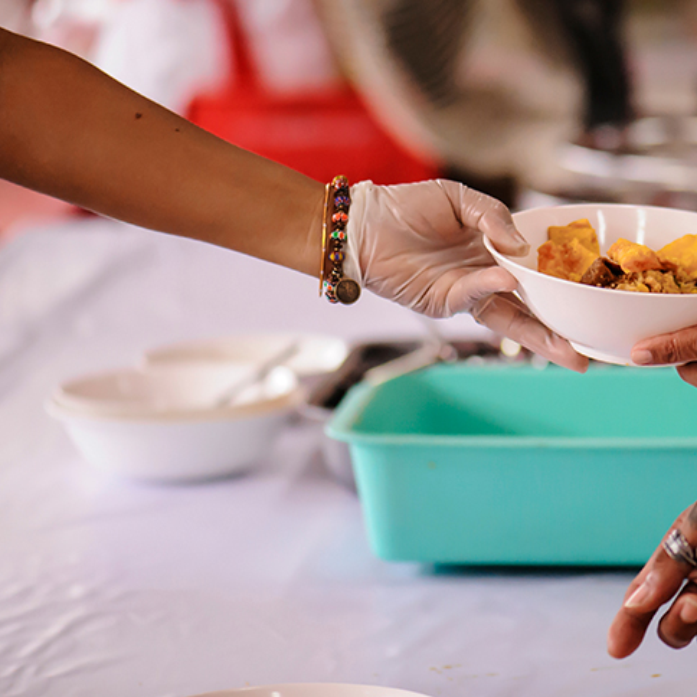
Estimate depth: the white latex glove. I need it in cm. From the lens, the white latex glove is about 104.0 centimeters away.
Estimate depth: the teal plastic tub. I need it in cm. From the lens, the teal plastic tub is about 107.4 centimeters away.
Estimate depth: the point at 507,522. I need it in cm. From the lens, the point at 507,522 is about 109.5 centimeters away.
